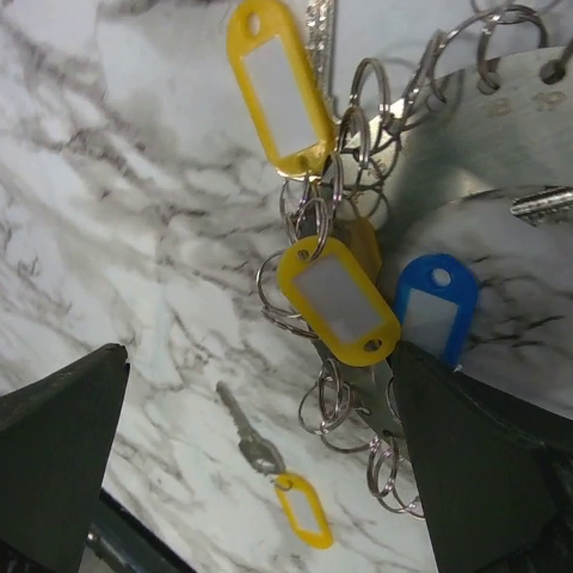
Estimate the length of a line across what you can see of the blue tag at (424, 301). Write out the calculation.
Real size ~ 2.2 cm
Edge pixels: (396, 292), (472, 317)
Size in pixels = sqrt((472 - 396)**2 + (317 - 292)**2) = 80 px
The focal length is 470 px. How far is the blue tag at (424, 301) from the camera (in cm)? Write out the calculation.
Distance = focal length * real size / size in pixels = 470 * 2.2 / 80 = 12.9 cm
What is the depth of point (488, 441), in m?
0.08
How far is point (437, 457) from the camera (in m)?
0.11
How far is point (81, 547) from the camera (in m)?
0.11
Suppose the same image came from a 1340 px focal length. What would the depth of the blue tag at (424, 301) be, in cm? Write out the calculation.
Distance = focal length * real size / size in pixels = 1340 * 2.2 / 80 = 36.9 cm
